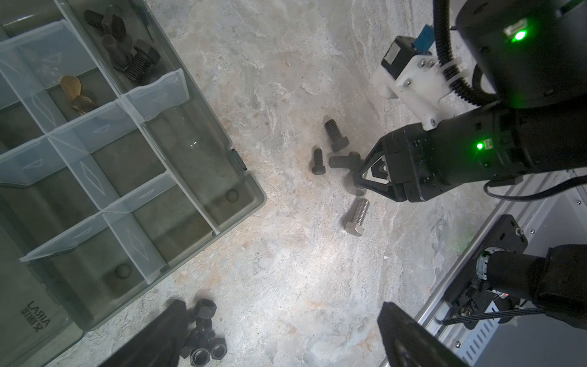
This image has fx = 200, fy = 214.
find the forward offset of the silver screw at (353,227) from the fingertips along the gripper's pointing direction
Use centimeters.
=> 17.0 cm from the fingertips.
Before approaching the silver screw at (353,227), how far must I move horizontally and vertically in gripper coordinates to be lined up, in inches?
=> Go 3.9 in to the right and 3.1 in down.
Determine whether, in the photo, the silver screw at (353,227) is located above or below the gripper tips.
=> The silver screw at (353,227) appears above the gripper tips in the photo.
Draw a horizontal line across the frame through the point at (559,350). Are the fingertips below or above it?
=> The fingertips appear above the point at (559,350) in the frame.
